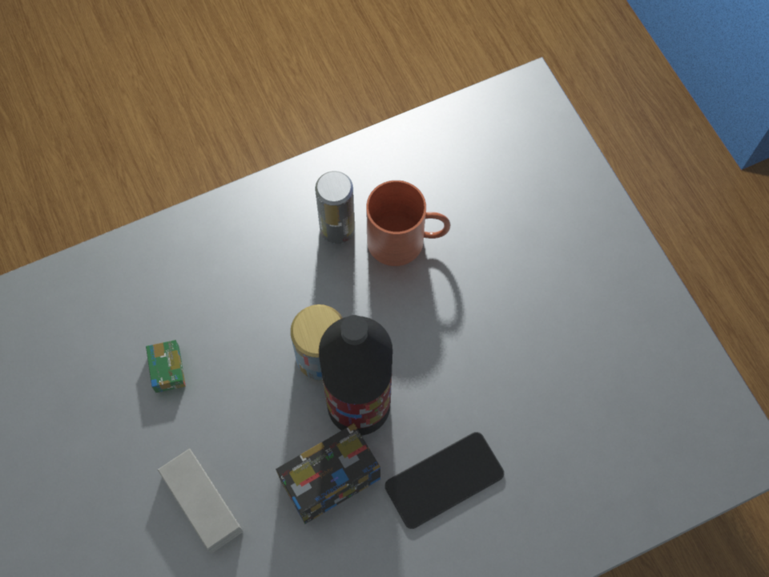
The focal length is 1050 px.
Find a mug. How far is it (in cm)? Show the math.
Pixel: (399, 215)
Endpoints: (370, 251), (424, 197)
Size in the image = √((424 − 370)² + (251 − 197)²) = 76 px
Real size ≈ 11.3 cm
Distance = focal length × real size ÷ size in the image = 1050 × 11.3 ÷ 76 = 156.1 cm
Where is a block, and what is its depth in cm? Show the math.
Pixel: (200, 501)
Endpoints: (173, 459), (226, 542)
Size in the image = √((226 − 173)² + (542 − 459)²) = 98 px
Real size ≈ 13.1 cm
Distance = focal length × real size ÷ size in the image = 1050 × 13.1 ÷ 98 = 140.4 cm
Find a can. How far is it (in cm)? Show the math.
Pixel: (336, 207)
Endpoints: (317, 208), (353, 206)
Size in the image = √((353 − 317)² + (208 − 206)²) = 36 px
Real size ≈ 5.0 cm
Distance = focal length × real size ÷ size in the image = 1050 × 5.0 ÷ 36 = 145.8 cm
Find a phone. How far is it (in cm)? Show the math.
Pixel: (444, 480)
Endpoints: (395, 507), (492, 452)
Size in the image = √((492 − 395)² + (507 − 452)²) = 112 px
Real size ≈ 15.1 cm
Distance = focal length × real size ÷ size in the image = 1050 × 15.1 ÷ 112 = 141.6 cm
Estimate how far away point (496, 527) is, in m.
1.39
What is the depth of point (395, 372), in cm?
146.9
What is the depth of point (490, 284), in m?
1.52
